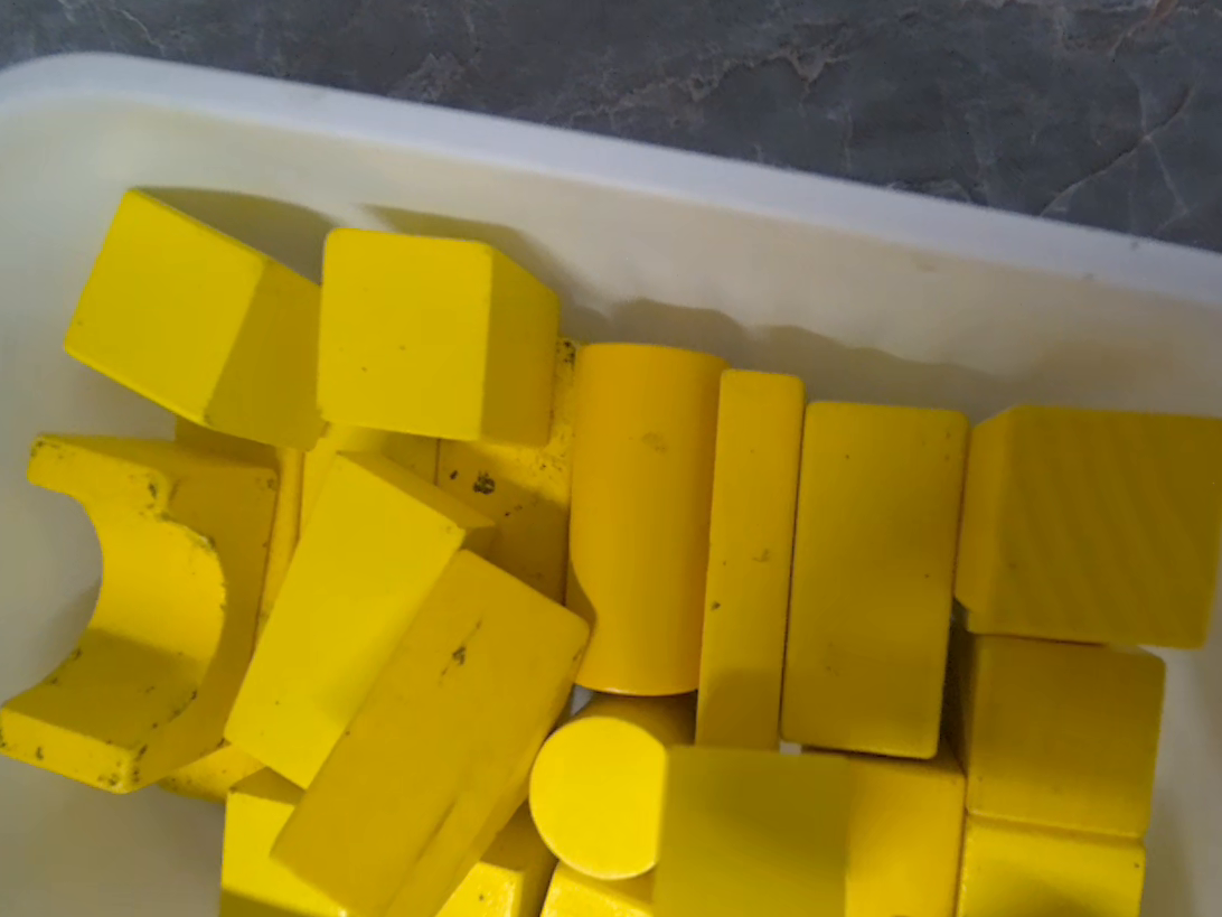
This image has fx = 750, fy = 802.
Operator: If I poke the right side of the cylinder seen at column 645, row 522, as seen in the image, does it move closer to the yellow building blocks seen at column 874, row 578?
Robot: No
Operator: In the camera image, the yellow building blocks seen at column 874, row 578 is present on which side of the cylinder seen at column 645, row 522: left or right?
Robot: Right
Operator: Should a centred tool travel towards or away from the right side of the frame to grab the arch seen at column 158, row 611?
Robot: Away from
